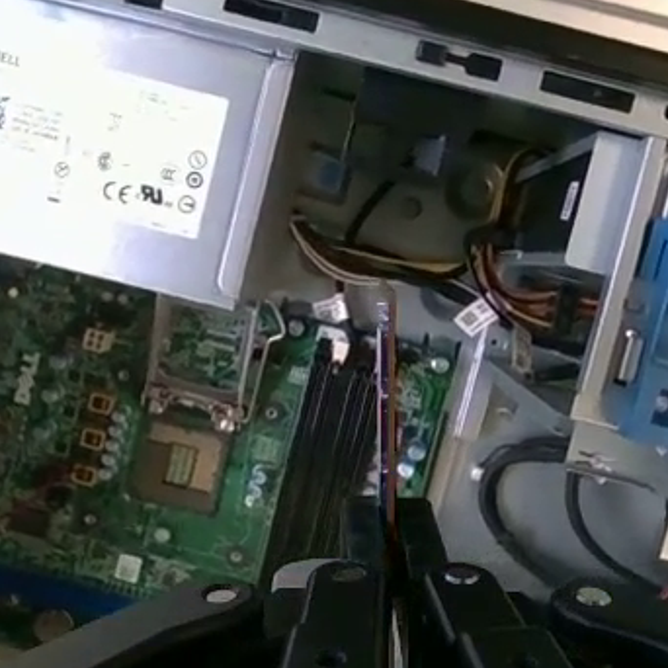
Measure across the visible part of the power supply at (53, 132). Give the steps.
Actual size ≈ 7.6 cm
Edges: (24, 255), (85, 5)
Apparent size = √((85 - 24)² + (255 - 5)²) = 257 px
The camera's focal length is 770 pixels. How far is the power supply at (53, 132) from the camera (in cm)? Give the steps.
Depth = focal length × actual size / apparent size = 770 × 7.6 / 257 = 22.8 cm
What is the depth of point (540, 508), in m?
0.396
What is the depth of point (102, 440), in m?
0.373
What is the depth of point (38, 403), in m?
0.379
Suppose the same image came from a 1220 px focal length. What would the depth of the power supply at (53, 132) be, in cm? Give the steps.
Depth = focal length × actual size / apparent size = 1220 × 7.6 / 257 = 36.1 cm
